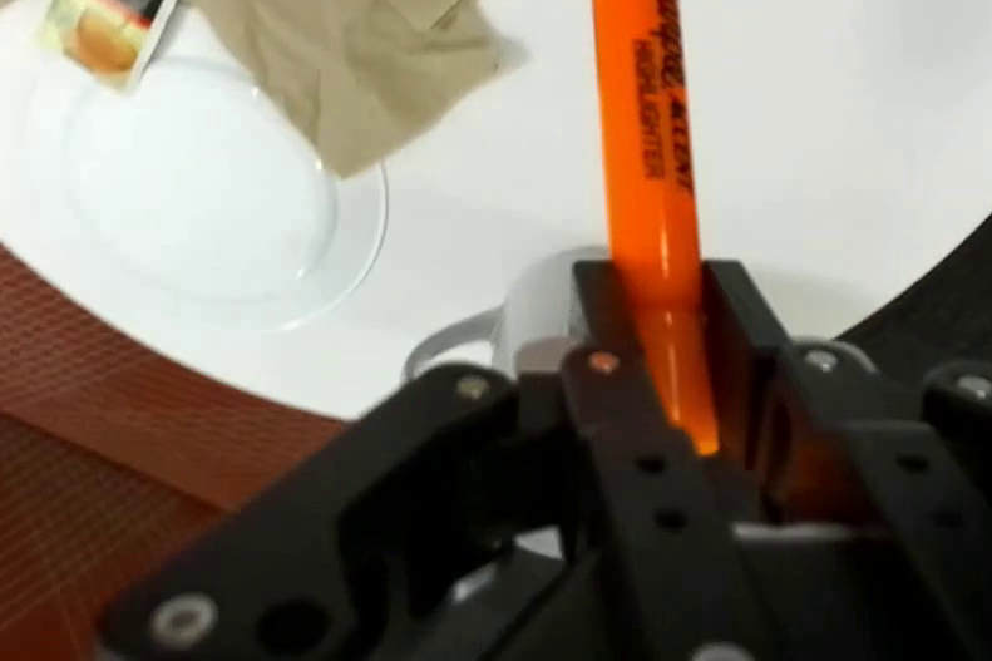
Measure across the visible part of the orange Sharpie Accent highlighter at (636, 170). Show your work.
Actual size: about 1.6 cm
Edge pixels: (603, 173), (692, 165)
Apparent size = sqrt((692 - 603)^2 + (173 - 165)^2) = 89 px
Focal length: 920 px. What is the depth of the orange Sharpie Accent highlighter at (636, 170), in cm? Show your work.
Distance from the camera = focal length * actual size / apparent size = 920 * 1.6 / 89 = 16.5 cm
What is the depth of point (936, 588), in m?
0.077
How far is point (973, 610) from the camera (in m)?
0.075
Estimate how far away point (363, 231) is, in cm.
46.9
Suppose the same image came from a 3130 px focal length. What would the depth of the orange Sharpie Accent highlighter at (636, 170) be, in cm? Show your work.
Distance from the camera = focal length * actual size / apparent size = 3130 * 1.6 / 89 = 56.3 cm
